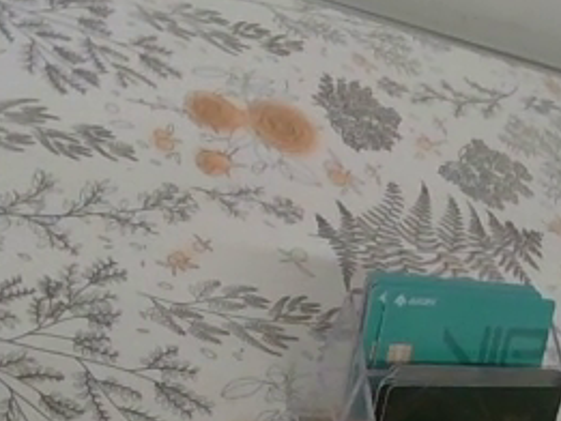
(1) depth from camera for the spot at pixel (469, 245)
Report lengths in mm.
Solution: 479mm
(2) Range to the spot at pixel (140, 366)? Report lengths in mm.
Solution: 343mm
(3) Find the distance between the spot at pixel (437, 258) and the camera. Report lengths in mm.
Solution: 461mm
(4) Is the spot at pixel (306, 248) farther from the camera than the spot at pixel (145, 389), or is it the other way around?
Solution: the spot at pixel (306, 248)
(5) What's nearer the camera in this picture, the spot at pixel (398, 351) or the spot at pixel (140, 241)?
Solution: the spot at pixel (398, 351)
